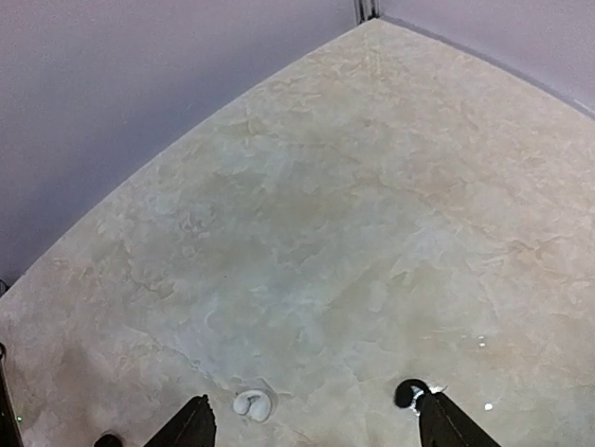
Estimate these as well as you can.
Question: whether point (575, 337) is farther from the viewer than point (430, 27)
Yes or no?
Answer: No.

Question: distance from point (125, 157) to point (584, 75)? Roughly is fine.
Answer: Roughly 23 inches.

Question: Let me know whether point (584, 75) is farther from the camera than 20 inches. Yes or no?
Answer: No.

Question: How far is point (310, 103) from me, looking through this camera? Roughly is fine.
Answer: Roughly 16 inches.

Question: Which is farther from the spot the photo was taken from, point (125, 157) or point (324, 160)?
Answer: Point (125, 157).

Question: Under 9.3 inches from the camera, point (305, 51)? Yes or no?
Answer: No.

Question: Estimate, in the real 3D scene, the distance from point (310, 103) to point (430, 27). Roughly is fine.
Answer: Roughly 10 inches.

